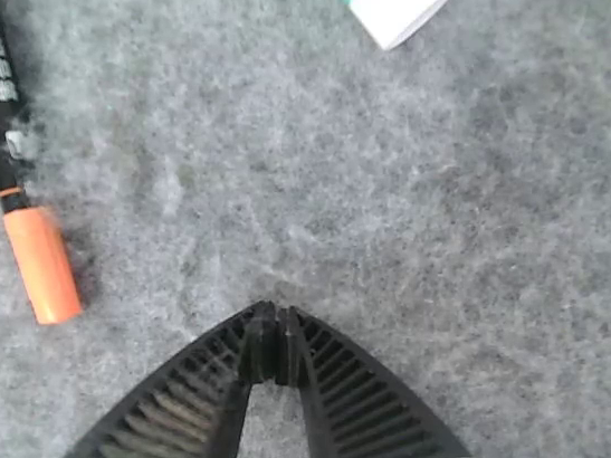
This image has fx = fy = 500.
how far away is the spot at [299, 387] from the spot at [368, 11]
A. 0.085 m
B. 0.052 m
A
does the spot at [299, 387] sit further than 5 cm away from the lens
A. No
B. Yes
B
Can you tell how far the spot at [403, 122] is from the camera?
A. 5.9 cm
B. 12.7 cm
B
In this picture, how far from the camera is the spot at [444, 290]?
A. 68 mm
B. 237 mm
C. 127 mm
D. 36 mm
C
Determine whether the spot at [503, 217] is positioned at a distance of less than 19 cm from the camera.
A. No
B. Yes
B
